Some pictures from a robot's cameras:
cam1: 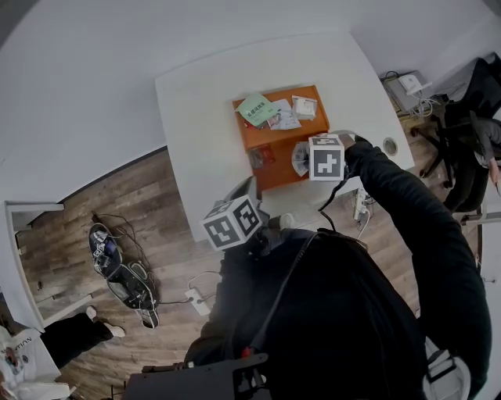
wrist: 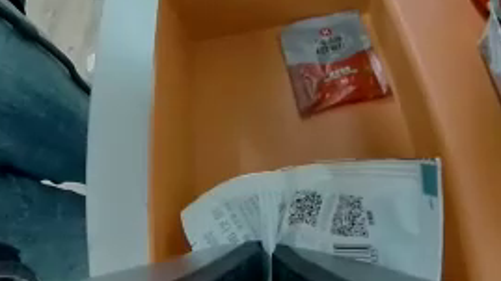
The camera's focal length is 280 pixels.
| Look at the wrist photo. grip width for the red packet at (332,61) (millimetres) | 59 |
